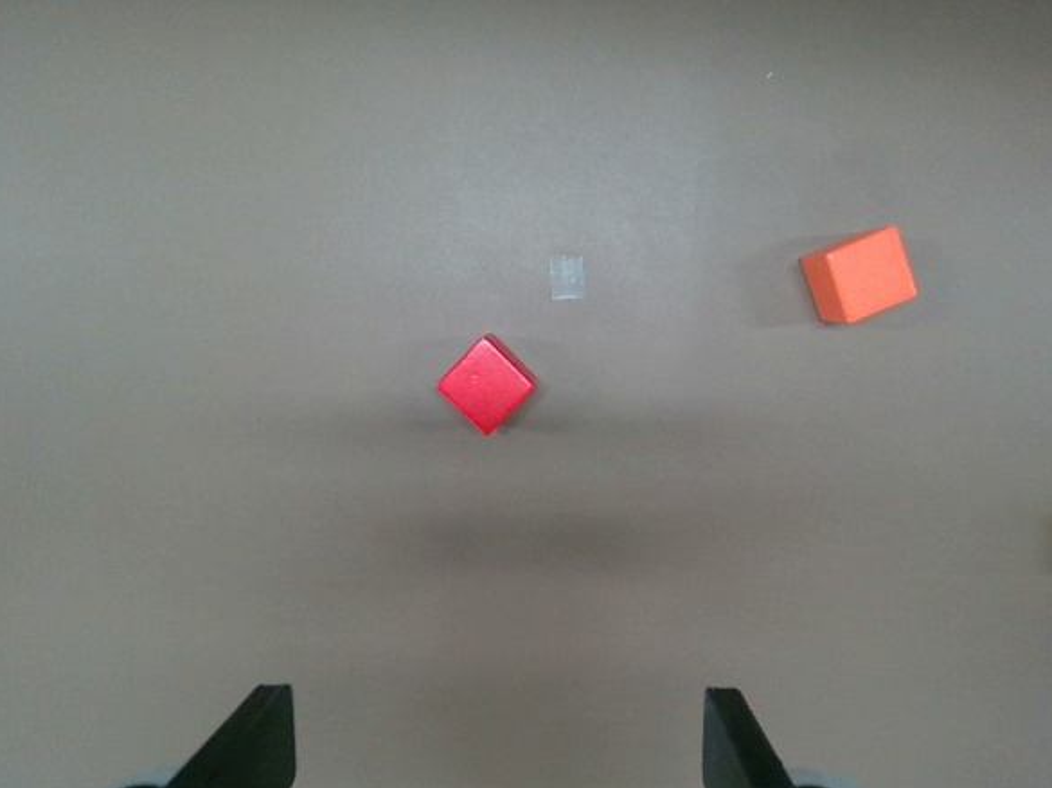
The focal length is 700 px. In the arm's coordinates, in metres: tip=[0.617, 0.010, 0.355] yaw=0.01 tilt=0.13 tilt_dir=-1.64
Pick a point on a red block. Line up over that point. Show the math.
Red block: pixel (490, 382)
Where the gripper would land: (535, 418)
Offset right in the image: about -0.029 m
Offset up in the image: about 0.034 m
Image right, in the arm's axes = (cos(yaw), sin(yaw)) = (cos(0.01), sin(0.01)) = (1.000, 0.010)
Image up, in the arm's axes = (-sin(yaw), cos(yaw)) = (-0.010, 1.000)
Move = offset right * image right + offset up * image up = -0.029 * (1.000, 0.010) + 0.034 * (-0.010, 1.000) = (-0.029, 0.034) m
Goal = tip + move = (0.617, 0.010) + (-0.029, 0.034) = (0.588, 0.044) m
Distance to move = sqrt((-0.029)^2 + 0.034^2) = 0.045 m
Already lined up (within 0.02 m)? 0.045 >= 0.02, so no
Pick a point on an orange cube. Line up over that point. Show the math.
Orange cube: pixel (856, 277)
Where the gripper would land: (535, 418)
Offset right in the image: about 0.214 m
Offset up in the image: about 0.098 m
Image right, in the arm's axes = (cos(yaw), sin(yaw)) = (cos(0.01), sin(0.01)) = (1.000, 0.010)
Image up, in the arm's axes = (-sin(yaw), cos(yaw)) = (-0.010, 1.000)
Move = offset right * image right + offset up * image up = 0.214 * (1.000, 0.010) + 0.098 * (-0.010, 1.000) = (0.213, 0.100) m
Goal = tip + move = (0.617, 0.010) + (0.213, 0.100) = (0.830, 0.110) m
Distance to move = sqrt(0.213^2 + 0.100^2) = 0.235 m
Already lined up (within 0.02 m)? 0.235 >= 0.02, so no
